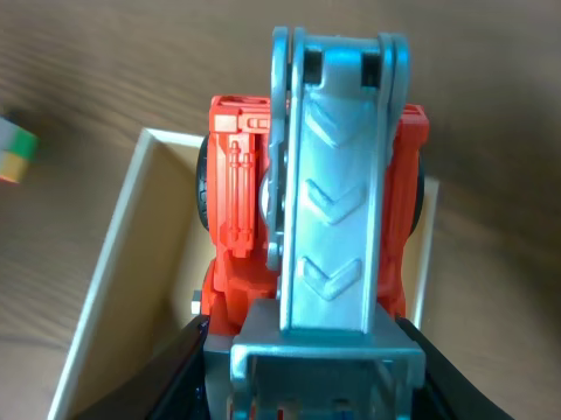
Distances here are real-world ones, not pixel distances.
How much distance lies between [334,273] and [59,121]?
0.398m

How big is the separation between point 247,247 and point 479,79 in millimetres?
332

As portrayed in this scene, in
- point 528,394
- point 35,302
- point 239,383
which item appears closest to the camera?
point 239,383

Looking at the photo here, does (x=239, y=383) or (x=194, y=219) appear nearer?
(x=239, y=383)

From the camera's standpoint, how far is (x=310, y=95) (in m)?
0.066

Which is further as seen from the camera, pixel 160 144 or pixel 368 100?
pixel 160 144

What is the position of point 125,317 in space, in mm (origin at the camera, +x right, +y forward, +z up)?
(-105, 262, -73)

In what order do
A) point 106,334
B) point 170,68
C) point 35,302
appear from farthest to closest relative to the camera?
point 170,68 → point 35,302 → point 106,334

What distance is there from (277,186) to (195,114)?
12.16 inches

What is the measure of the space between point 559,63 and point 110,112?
42.0 centimetres

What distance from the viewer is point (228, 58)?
37.2 centimetres

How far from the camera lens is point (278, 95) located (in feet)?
0.230

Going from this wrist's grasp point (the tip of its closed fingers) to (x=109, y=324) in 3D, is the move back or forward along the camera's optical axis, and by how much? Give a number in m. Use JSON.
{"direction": "forward", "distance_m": 0.149}

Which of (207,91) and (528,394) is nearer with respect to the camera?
(528,394)

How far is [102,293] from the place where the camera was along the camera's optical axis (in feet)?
0.749

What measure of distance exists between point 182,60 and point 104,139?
0.355 ft

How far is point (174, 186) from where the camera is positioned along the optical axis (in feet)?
0.944

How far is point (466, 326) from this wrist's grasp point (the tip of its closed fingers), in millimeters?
243

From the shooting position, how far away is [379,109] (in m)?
0.066

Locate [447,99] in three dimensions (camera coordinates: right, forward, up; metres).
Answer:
(0.150, 0.332, 0.099)

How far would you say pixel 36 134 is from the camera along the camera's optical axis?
37.9 centimetres

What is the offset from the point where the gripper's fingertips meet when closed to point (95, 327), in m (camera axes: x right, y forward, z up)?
(-0.113, 0.133, -0.035)

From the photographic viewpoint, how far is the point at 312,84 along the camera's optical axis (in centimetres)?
6.7

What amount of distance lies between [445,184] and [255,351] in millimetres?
292

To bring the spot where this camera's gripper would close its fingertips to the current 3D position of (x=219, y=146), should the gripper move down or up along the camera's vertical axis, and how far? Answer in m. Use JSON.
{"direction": "up", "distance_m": 0.050}

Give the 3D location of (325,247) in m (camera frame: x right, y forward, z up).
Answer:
(0.008, 0.067, -0.007)

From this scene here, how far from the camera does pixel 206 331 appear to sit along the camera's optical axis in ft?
0.276
